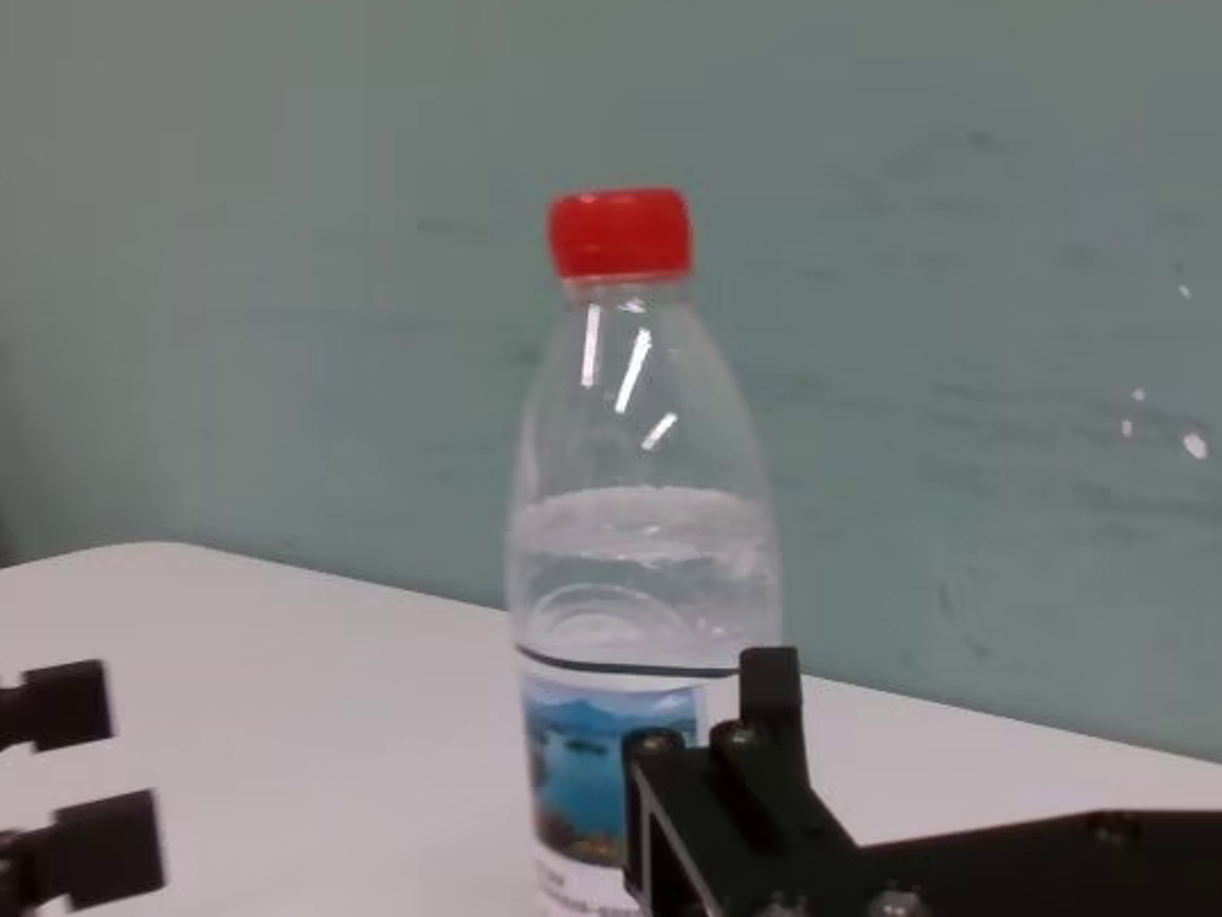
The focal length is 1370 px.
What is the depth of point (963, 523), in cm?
59.1
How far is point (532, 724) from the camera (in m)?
0.314
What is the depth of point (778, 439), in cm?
64.0
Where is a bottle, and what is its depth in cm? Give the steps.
Pixel: (641, 594)
Endpoints: (507, 596), (780, 596)
Size in pixels = 780 - 507 = 273 px
Physical size ≈ 6.2 cm
Distance from the camera = focal length * physical size / size in pixels = 1370 * 6.2 / 273 = 31.1 cm
